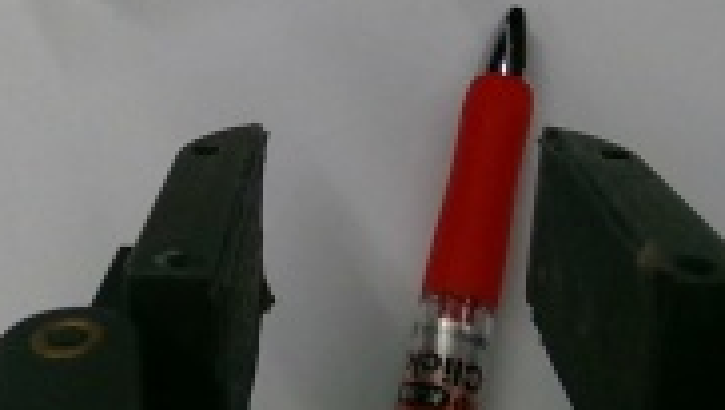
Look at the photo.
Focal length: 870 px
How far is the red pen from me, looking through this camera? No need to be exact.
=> 13 centimetres
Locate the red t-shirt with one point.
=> red t-shirt not found
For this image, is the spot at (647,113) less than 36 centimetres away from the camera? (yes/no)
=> yes
